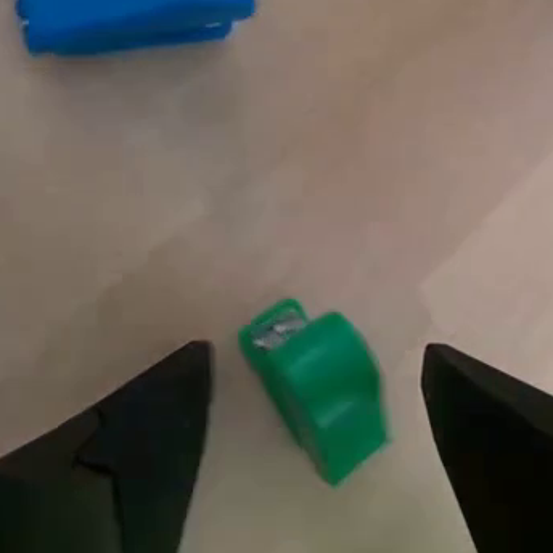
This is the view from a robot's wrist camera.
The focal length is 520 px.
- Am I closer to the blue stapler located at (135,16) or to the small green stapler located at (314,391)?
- The small green stapler
